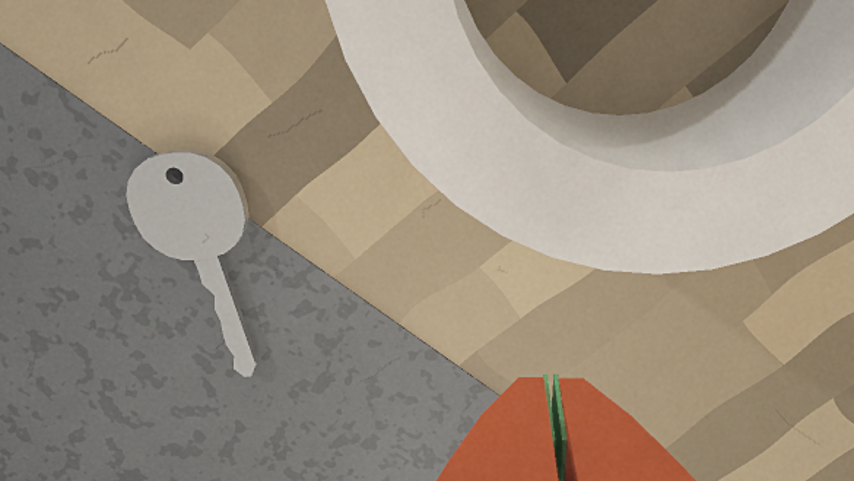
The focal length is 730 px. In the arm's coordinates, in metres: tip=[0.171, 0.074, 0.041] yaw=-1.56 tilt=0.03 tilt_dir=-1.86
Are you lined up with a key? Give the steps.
Key: at (196, 228)
Going straight down, the gripper lands at: (520, 238)
Offset right in the image: about -0.078 m
Offset up in the image: about 0.003 m
Image right, in the arm's axes = (cos(yaw), sin(yaw)) = (cos(-1.56), sin(-1.56)) = (0.011, -1.000)
Image up, in the arm's axes = (-sin(yaw), cos(yaw)) = (1.000, 0.011)
Move = offset right * image right + offset up * image up = -0.078 * (0.011, -1.000) + 0.003 * (1.000, 0.011) = (0.002, 0.078) m
Target = tip + move = (0.171, 0.074) + (0.002, 0.078) = (0.173, 0.152) m
Distance to move = sqrt(0.002^2 + 0.078^2) = 0.078 m
Lined up (within 0.02 m)? 0.078 >= 0.02, so no
